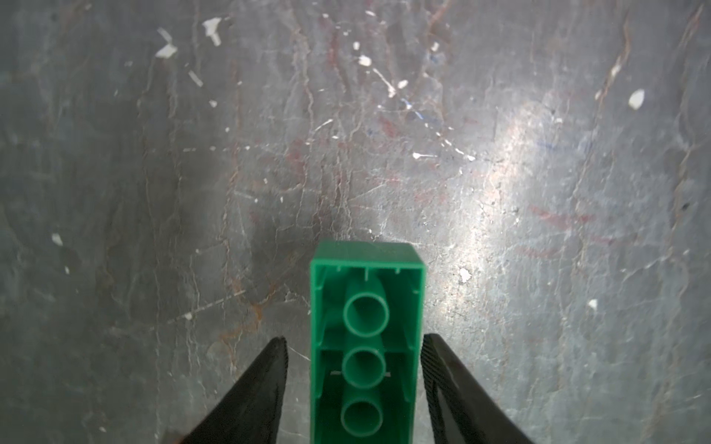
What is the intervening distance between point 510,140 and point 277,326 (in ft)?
0.49

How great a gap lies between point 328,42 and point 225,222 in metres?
0.10

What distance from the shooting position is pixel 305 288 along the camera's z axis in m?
0.13

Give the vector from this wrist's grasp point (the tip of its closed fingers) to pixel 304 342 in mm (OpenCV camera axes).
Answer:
(-28, 18, 44)

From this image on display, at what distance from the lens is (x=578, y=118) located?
0.12 m

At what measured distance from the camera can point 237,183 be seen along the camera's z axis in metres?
0.12

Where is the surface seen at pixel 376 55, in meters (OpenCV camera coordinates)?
(0.010, -0.068, 0.115)

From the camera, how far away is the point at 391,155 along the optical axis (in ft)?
0.40

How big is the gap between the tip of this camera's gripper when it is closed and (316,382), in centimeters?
2.0

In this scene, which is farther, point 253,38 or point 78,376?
point 78,376

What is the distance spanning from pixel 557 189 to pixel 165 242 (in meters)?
0.20

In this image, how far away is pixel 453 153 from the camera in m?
0.12

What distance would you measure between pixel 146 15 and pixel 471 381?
0.621 feet

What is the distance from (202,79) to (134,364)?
0.15 metres

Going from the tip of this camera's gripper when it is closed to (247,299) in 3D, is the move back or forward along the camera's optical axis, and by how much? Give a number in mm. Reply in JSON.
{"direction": "forward", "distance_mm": 40}

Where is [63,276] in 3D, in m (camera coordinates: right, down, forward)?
(-0.159, 0.033, 0.135)

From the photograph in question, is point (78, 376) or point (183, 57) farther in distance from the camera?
point (78, 376)

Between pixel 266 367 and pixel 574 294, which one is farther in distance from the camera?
pixel 574 294

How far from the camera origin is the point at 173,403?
5.80 inches

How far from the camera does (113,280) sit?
13.5cm

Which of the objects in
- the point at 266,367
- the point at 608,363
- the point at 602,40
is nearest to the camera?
the point at 266,367

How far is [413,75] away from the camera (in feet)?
0.38

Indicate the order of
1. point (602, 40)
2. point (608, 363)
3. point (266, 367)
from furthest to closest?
point (608, 363) → point (602, 40) → point (266, 367)

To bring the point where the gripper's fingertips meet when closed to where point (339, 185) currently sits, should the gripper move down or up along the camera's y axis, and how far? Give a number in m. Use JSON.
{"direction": "up", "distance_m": 0.063}

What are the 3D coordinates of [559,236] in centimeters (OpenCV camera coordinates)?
(10.4, 1.1, 12.7)

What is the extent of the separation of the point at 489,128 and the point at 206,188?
5.61 inches

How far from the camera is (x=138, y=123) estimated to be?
0.12m
